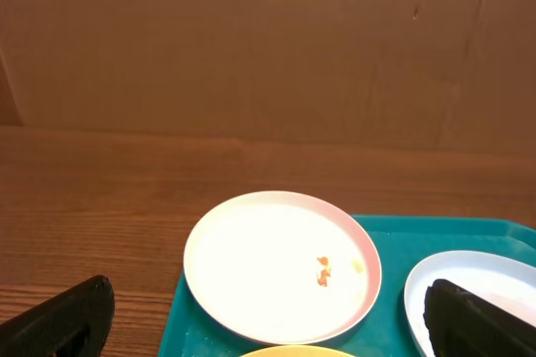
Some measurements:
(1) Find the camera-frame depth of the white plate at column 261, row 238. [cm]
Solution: The white plate at column 261, row 238 sits about 35.2 centimeters away.
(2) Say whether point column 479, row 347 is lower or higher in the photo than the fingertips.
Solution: Point column 479, row 347 is lower in the photo.
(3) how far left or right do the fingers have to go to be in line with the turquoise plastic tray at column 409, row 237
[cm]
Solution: 16.7 centimeters right, approximately.
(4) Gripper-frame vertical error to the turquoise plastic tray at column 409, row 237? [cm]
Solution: Go 16.0 centimeters down.
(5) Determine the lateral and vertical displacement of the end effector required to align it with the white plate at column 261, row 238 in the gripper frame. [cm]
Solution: It's 1.0 centimeters left and 14.0 centimeters down.
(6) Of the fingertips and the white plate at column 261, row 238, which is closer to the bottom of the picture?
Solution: The fingertips are closer to the bottom edge than the white plate at column 261, row 238.
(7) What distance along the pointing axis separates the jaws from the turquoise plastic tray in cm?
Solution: About 24.5 centimeters along the axis.
